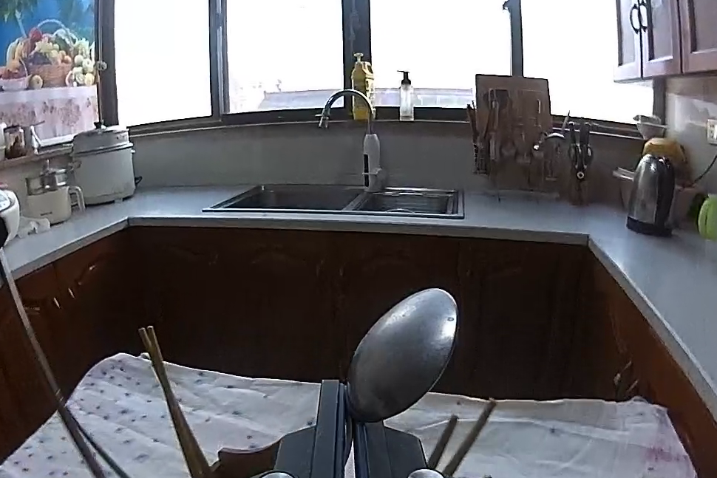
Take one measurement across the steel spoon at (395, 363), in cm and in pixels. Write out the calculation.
Actual span ≈ 3.6 cm
Edges: (351, 412), (454, 300)
Span in pixels = √((454 - 351)² + (412 - 300)²) = 152 px
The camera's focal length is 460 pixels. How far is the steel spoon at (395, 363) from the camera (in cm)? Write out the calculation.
Depth = focal length · actual span / span in pixels = 460 · 3.6 / 152 = 10.9 cm
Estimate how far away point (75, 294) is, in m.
1.208
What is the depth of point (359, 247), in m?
1.273
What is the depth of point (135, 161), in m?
2.063
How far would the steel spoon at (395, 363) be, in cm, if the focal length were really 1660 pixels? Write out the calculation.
Depth = focal length · actual span / span in pixels = 1660 · 3.6 / 152 = 39.3 cm
